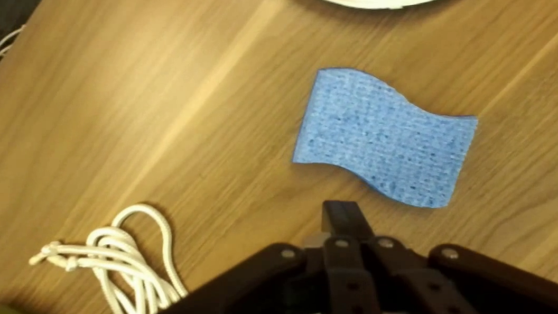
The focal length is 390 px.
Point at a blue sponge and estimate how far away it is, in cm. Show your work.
Location: (369, 134)
Edge pixels: (306, 109), (460, 166)
Size in pixels = √((460 - 306)² + (166 - 109)²) = 164 px
Physical size ≈ 11.1 cm
Distance from the camera = focal length · physical size / size in pixels = 390 · 11.1 / 164 = 26.4 cm
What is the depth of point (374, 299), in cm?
9.3
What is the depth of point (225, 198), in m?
0.292
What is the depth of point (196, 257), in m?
0.302
